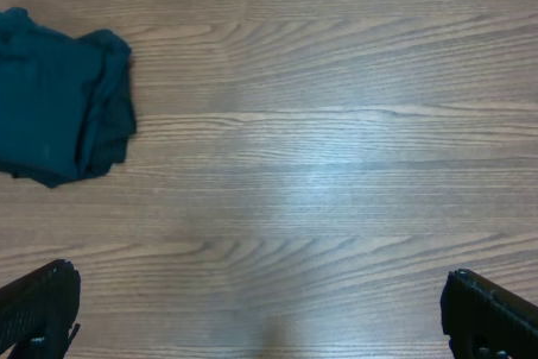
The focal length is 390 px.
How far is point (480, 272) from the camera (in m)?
0.458
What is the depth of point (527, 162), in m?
0.477
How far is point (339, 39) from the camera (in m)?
0.510
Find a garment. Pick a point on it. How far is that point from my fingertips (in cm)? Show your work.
Where the fingertips would meet: pixel (259, 282), depth ≈ 9.5 cm
Garment: pixel (37, 121), depth ≈ 42.4 cm
Forward = object depth - fingertip depth = 42.4 - 9.5 = 32.9 cm
Right of the fingertips ≈ -24.9 cm
Down from the fingertips ≈ -6.0 cm
Distance = sqrt(forward^2 + right^2 + down^2) = sqrt(32.9^2 + (-24.9)^2 + (-6.0)^2) = 41.7 cm
